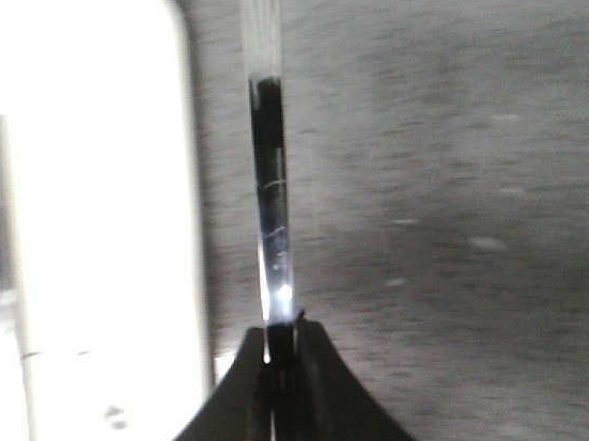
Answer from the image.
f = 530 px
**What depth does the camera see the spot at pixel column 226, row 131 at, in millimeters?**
~214mm

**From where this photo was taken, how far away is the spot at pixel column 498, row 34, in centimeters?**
~20.6cm

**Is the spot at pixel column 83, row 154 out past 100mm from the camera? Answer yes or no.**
yes

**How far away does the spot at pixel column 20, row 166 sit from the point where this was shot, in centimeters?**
~22.1cm

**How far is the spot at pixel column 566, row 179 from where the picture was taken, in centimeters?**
~20.1cm

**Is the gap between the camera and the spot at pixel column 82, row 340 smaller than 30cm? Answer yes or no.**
yes

